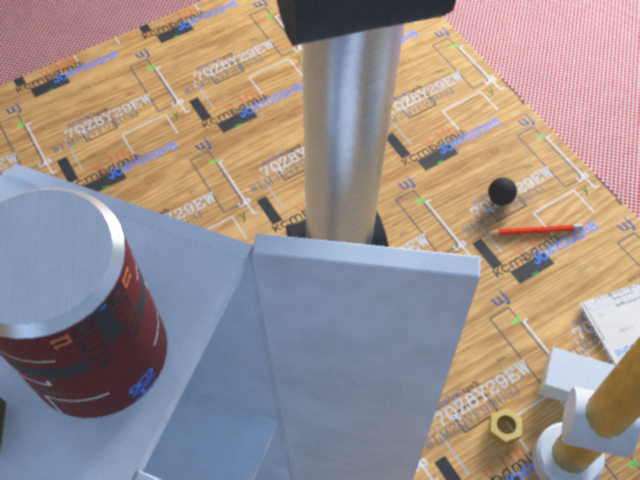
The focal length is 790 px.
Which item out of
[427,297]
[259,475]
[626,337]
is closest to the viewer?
[427,297]

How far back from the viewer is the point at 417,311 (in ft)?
1.632

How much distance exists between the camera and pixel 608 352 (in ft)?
3.488

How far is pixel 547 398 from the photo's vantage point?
103.7cm

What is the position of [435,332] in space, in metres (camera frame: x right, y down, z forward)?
(0.076, 0.061, 0.520)

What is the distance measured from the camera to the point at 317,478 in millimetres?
889

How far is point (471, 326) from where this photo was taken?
1.092 meters

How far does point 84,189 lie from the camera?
1.592 feet

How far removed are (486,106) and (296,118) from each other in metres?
0.311

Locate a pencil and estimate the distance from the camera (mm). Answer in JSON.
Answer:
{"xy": [537, 229], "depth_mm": 1159}

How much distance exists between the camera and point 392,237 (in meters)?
1.168

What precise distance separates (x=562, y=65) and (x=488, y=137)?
1292mm

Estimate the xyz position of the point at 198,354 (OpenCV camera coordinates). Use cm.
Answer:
(-6.7, 6.3, 43.3)

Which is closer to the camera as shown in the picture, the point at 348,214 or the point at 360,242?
the point at 348,214

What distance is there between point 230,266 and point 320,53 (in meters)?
0.206

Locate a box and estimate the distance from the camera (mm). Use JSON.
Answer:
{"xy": [571, 374], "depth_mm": 1014}

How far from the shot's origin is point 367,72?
591 millimetres

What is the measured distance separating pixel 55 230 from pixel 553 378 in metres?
0.808

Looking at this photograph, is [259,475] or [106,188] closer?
[259,475]
